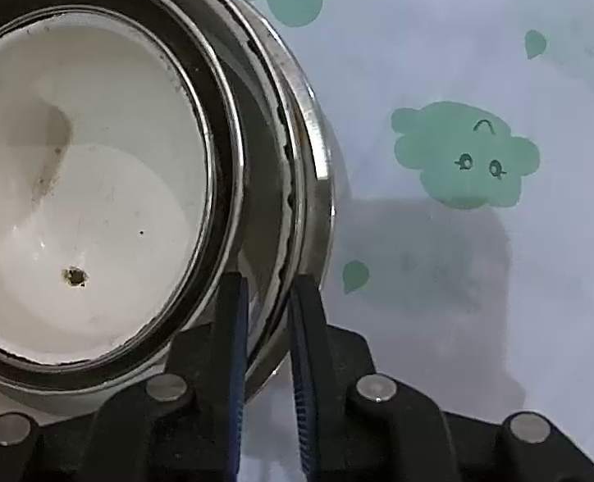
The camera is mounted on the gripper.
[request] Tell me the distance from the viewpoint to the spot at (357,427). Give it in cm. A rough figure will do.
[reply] Estimated at 8 centimeters.
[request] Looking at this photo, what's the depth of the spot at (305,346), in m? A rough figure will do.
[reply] About 0.10 meters.
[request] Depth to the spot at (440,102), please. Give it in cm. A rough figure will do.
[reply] About 21 centimeters from the camera.
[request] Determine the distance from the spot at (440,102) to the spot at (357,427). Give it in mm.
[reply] approx 164 millimeters
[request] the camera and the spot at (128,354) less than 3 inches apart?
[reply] No
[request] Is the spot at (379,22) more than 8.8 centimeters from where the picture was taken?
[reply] Yes
